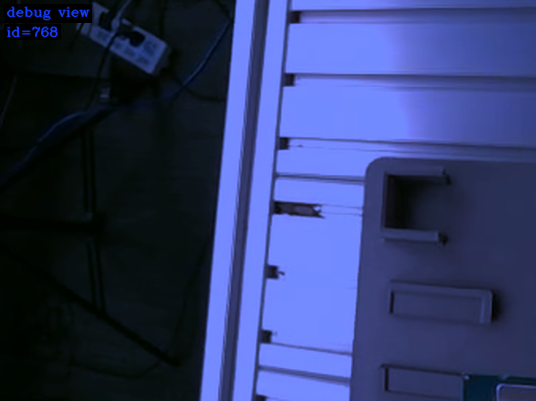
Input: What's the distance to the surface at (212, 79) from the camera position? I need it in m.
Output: 1.22 metres
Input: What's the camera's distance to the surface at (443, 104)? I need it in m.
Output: 0.35 metres
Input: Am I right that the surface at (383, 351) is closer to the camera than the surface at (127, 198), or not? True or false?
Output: True
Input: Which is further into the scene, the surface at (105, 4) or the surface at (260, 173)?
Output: The surface at (105, 4)
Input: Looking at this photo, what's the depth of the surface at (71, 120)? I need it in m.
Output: 1.33 metres
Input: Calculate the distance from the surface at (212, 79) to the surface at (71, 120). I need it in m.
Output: 0.33 metres
